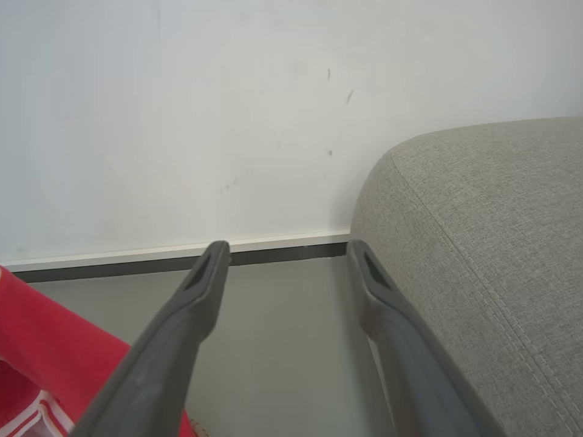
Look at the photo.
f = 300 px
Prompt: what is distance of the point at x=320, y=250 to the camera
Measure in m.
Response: 0.643 m.

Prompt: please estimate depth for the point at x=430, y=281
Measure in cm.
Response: 23.3 cm.

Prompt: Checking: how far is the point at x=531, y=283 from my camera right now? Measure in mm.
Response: 174 mm.

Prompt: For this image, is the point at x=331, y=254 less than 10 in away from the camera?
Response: No.

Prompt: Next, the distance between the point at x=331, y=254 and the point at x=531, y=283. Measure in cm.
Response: 47.8 cm.

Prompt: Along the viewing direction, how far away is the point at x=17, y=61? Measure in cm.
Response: 42.6 cm.

